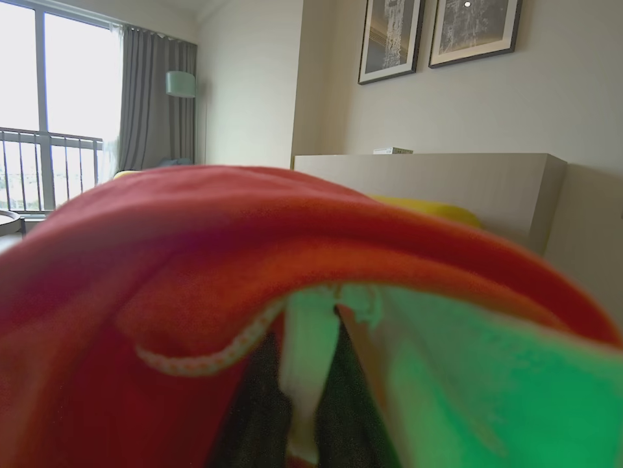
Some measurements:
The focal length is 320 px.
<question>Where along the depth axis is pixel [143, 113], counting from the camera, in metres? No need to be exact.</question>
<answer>2.96 metres</answer>
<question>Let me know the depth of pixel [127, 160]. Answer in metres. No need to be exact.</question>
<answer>2.96 metres</answer>
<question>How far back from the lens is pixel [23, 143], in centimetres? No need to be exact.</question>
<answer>262 centimetres</answer>
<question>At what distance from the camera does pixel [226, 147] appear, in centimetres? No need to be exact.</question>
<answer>274 centimetres</answer>
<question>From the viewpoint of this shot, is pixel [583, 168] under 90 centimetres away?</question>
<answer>no</answer>
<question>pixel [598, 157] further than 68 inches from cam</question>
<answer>no</answer>
